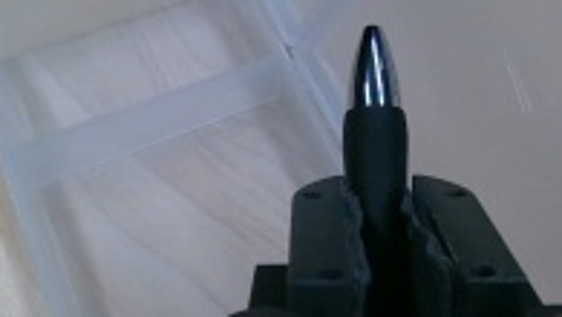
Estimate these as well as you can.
**Compute the depth of pixel <378, 214> in camera coordinates. Round it. Tell me briefly.**
About 0.10 meters from the camera.

**Distance of pixel <543, 197> from the lens? Round it. Tell me briefly.**
Around 0.16 meters.

**Looking at this photo, what's the depth of the pen seen at <378, 128>? Round it. Answer in a sentence.**
The camera is 0.10 meters from the pen seen at <378, 128>.

**Pixel <56, 122> or pixel <353, 283>: which one is farther away from the camera? Answer in a sentence.**
The more distant is pixel <56, 122>.

